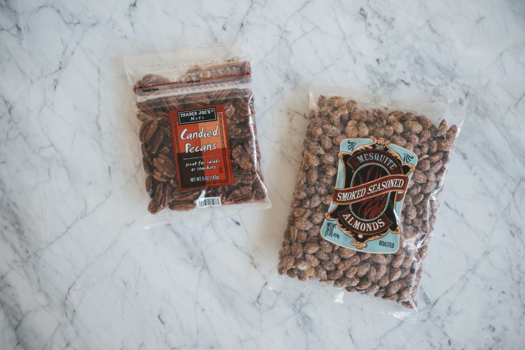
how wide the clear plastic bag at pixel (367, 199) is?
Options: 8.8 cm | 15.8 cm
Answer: 15.8 cm
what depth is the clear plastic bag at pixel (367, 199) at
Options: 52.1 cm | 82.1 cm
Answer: 52.1 cm
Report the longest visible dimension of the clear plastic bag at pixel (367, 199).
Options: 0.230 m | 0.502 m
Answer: 0.230 m
